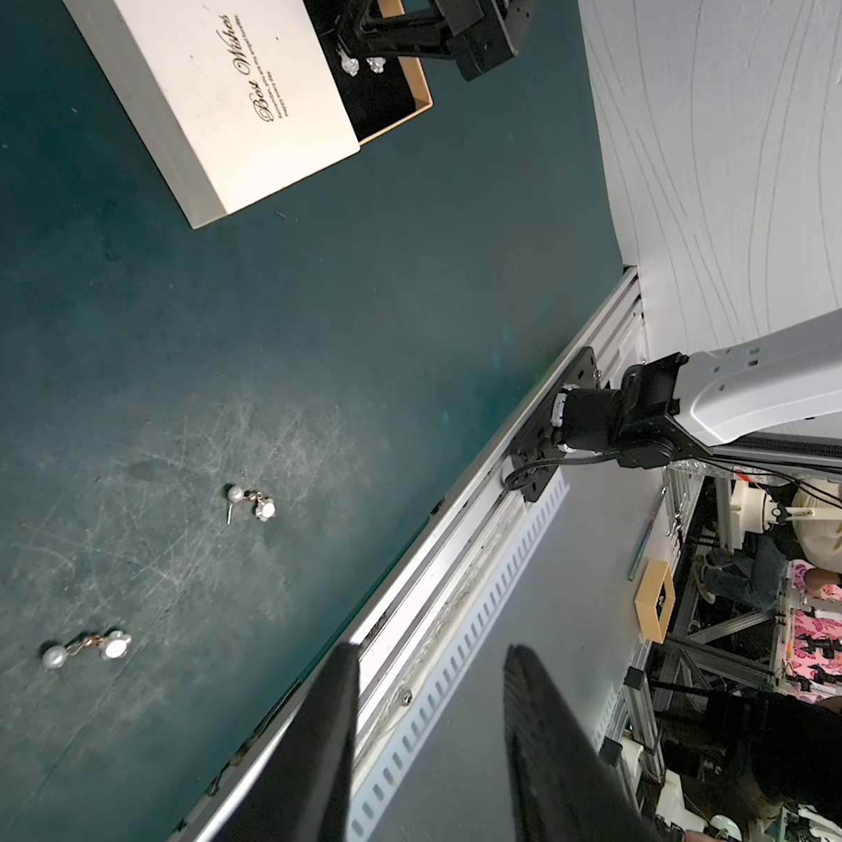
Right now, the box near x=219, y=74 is 23 cm from the gripper tips.
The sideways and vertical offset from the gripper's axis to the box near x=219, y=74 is 9 cm left and 12 cm up.
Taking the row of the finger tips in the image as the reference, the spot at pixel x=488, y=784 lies below it.
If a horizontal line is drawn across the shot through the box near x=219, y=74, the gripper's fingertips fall below it.
